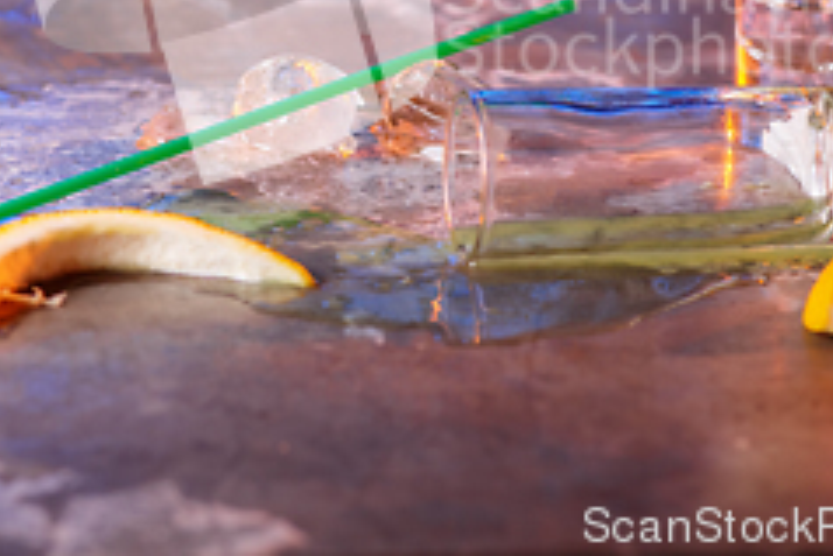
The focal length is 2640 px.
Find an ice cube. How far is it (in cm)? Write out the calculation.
Position in the image: (295, 124)
Opposite edges: (236, 96), (351, 120)
Apparent span = √((351 - 236)² + (120 - 96)²) = 117 px
Real span ≈ 2.7 cm
Distance from the camera = focal length · real span / apparent span = 2640 · 2.7 / 117 = 60.9 cm
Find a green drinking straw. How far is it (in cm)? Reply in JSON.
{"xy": [215, 131], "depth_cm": 57.8}
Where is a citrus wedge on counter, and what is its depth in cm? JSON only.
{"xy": [96, 253], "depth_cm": 54.1}
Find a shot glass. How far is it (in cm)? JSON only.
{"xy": [670, 169], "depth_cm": 55.4}
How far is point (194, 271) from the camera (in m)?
0.543
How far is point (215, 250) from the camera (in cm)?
54.1
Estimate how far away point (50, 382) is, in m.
0.502
